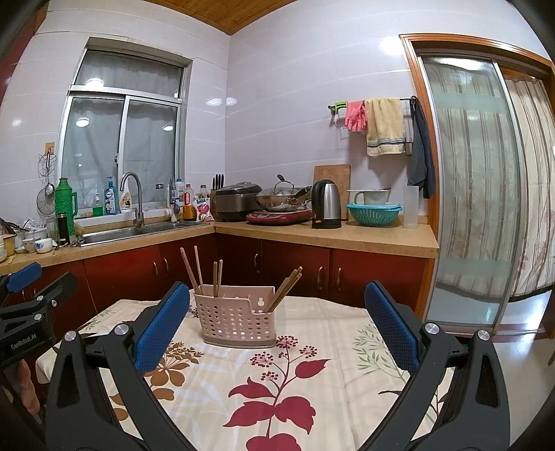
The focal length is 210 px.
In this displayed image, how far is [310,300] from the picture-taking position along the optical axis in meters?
0.730

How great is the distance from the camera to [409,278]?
645 mm

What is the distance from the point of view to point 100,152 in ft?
3.780

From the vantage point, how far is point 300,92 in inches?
55.02

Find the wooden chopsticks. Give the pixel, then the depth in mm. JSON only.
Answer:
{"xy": [188, 266], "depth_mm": 452}

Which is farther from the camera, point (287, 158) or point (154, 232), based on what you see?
point (287, 158)

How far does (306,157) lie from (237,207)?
60.0 cm

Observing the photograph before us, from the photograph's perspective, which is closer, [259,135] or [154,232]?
[154,232]

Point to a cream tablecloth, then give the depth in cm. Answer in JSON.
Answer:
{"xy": [312, 347], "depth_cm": 45.4}

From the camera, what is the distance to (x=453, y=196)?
107.6 cm

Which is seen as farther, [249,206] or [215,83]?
[215,83]

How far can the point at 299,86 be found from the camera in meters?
1.390

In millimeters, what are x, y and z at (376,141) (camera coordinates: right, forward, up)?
(567, 1079, 473)

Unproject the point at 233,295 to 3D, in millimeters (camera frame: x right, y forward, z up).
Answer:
(-109, 499, -177)

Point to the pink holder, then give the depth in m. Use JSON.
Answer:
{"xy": [235, 321], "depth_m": 0.446}

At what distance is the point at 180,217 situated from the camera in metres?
1.492

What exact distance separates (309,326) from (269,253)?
1.653ft

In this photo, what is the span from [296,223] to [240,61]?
1802mm

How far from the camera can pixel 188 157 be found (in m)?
1.649

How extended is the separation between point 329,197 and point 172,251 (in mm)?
835
